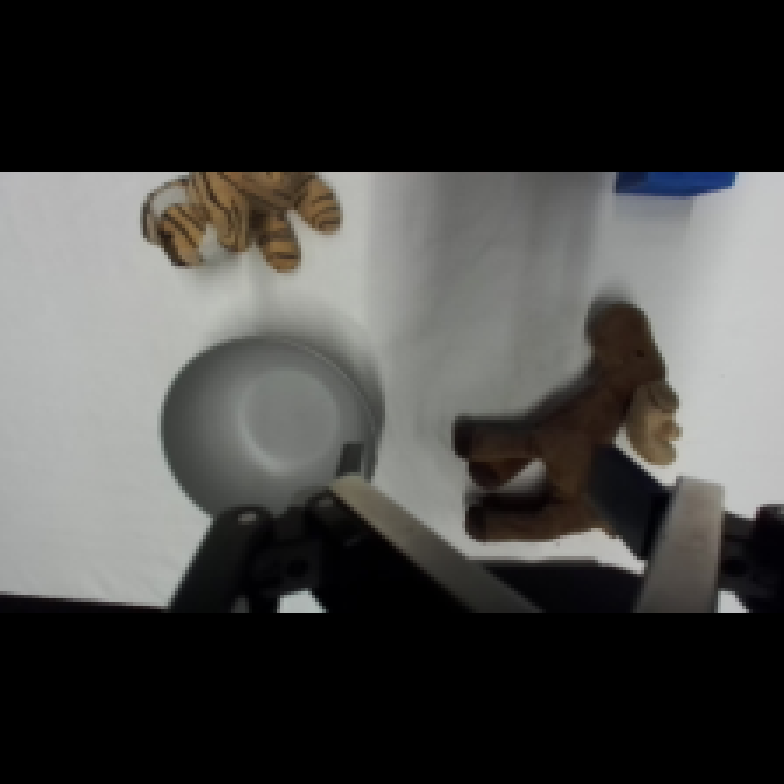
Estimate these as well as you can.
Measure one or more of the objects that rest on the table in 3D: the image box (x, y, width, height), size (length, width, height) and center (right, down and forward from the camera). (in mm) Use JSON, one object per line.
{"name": "brown moose plush toy", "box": [455, 304, 224, 238], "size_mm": [218, 135, 57], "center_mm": [146, 50, 351]}

